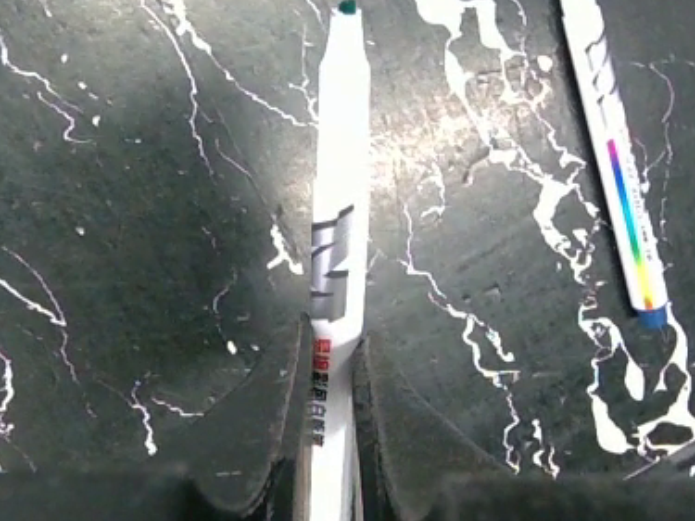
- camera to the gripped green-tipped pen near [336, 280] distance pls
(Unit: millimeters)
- roughly 132 millimeters
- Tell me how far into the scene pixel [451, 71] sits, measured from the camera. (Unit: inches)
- roughly 7.9 inches
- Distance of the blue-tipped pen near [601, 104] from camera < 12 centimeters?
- no
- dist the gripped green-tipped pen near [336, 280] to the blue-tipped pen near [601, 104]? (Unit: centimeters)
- roughly 11.2 centimeters
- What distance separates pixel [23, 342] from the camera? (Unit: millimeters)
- roughly 196 millimeters
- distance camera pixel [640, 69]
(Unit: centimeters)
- roughly 21.2 centimeters
